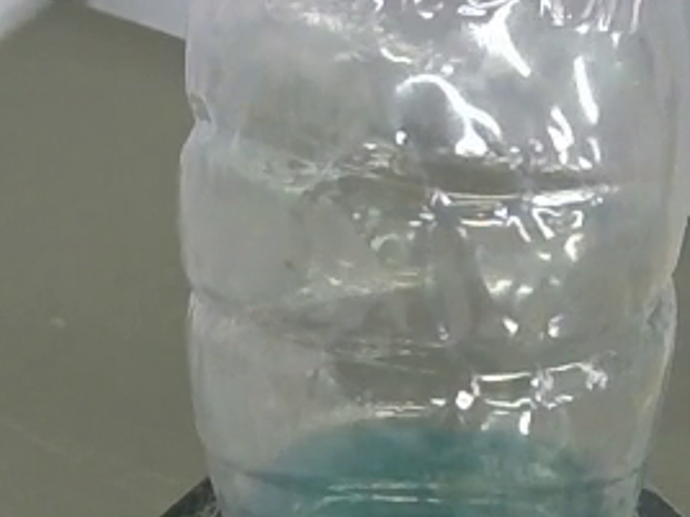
distance camera the point at <297, 194>
Tell me briefly. Answer: 8.9 cm.
distance camera the point at <335, 456>
Tell me briefly. Answer: 9.1 cm.
distance camera the point at <104, 245>
Tell me briefly. Answer: 70.7 cm.
